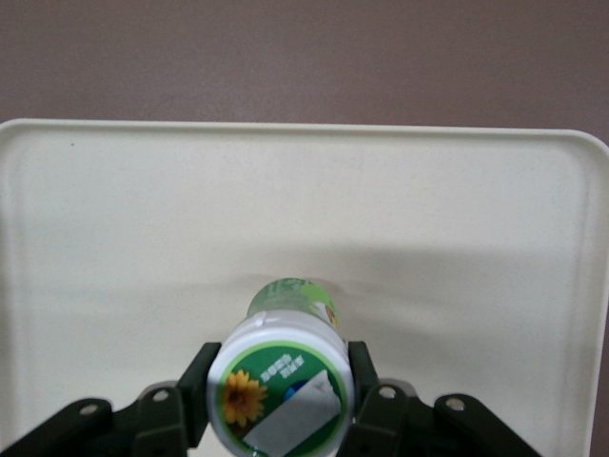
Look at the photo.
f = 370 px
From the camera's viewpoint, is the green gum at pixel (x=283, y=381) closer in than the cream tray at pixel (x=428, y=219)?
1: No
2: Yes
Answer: 2
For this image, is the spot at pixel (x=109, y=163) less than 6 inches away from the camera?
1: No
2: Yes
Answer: 1
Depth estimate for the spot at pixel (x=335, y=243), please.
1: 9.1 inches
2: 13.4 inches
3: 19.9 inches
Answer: 1
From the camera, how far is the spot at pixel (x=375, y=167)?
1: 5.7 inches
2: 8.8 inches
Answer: 2
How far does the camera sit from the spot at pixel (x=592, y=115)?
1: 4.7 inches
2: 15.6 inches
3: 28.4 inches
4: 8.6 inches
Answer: 4
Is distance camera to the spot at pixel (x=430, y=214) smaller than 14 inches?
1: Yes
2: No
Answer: 1
